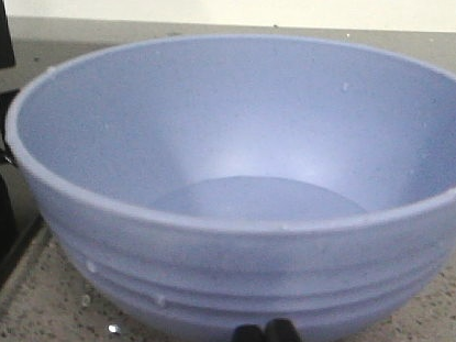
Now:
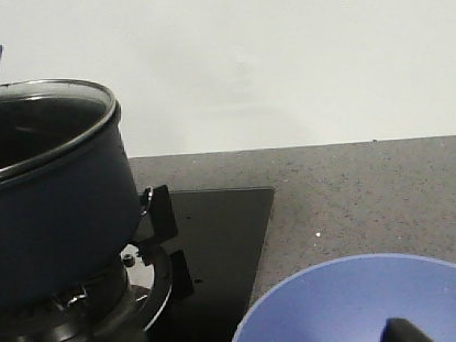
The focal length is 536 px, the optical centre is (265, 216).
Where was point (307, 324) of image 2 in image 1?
[162, 123]
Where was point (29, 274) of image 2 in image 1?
out of view
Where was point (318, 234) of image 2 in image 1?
hidden
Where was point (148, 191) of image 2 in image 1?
out of view
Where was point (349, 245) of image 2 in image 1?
hidden
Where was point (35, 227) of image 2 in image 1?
out of view
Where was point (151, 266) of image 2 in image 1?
out of view
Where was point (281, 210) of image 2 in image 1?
hidden
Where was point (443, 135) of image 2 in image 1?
[350, 29]
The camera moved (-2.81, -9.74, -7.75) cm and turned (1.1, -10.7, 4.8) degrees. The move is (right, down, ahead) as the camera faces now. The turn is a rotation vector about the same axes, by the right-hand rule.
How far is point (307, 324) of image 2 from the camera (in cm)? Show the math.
Match in image 1: (162, 123)
Lens distortion: small
Without the rotation = (162, 123) rotated by (-1.1, 10.7, -4.8) degrees = (257, 140)
Parallax in y = 140 - 324 = -184 px
Pixels from centre = 140 - 216 = -76 px
Depth = (focal length * move down - pixels from centre * move ahead) / parallax = (536 * (-9.74) - (-76) * (-7.75)) / (-184) = (-5220.64 - 589) / (-184) = -5809.64 / (-184) = 31.6 cm
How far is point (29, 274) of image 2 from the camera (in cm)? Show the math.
Match in image 1: out of view, so can't triangulate
Depth ~ 31.4 cm
